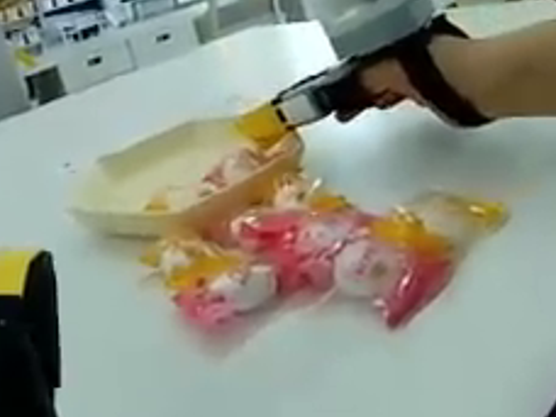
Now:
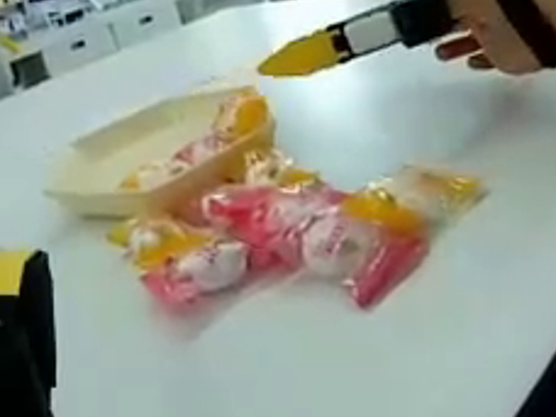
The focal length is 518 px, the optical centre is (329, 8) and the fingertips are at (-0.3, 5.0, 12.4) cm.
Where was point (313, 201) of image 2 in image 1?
[343, 224]
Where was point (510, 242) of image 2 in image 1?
[533, 266]
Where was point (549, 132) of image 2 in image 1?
out of view
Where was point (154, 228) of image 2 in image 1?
[185, 248]
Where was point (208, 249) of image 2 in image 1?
[240, 271]
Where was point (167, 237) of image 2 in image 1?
[198, 258]
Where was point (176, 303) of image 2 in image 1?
[208, 323]
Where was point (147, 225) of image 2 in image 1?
[178, 246]
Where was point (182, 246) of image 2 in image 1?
[213, 267]
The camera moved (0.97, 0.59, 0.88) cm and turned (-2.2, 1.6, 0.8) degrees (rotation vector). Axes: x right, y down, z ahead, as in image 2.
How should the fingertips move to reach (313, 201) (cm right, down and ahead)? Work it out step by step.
Match in image 1: (343, 224)
Lens distortion: too large to triangulate
Depth ≈ 26.9 cm
Right of the camera ≈ -0.9 cm
Down from the camera ≈ 10.6 cm
From the fingertips = (right, down, depth) - fingertips = (-0.9, 10.6, 26.9) - (-0.3, 5.0, 12.4) = (-0.6, 5.6, 14.5) cm
Would closing now pinch that exact spot? no
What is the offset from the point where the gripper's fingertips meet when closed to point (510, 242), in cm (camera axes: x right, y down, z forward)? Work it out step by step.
Match in image 1: (533, 266)
Lens distortion: too large to triangulate
Depth ≈ 21.9 cm
Right of the camera ≈ 8.7 cm
Down from the camera ≈ 11.2 cm
From the fingertips = (right, down, depth) - fingertips = (8.7, 11.2, 21.9) - (-0.3, 5.0, 12.4) = (9.0, 6.2, 9.5) cm
Would closing now pinch that exact spot? no
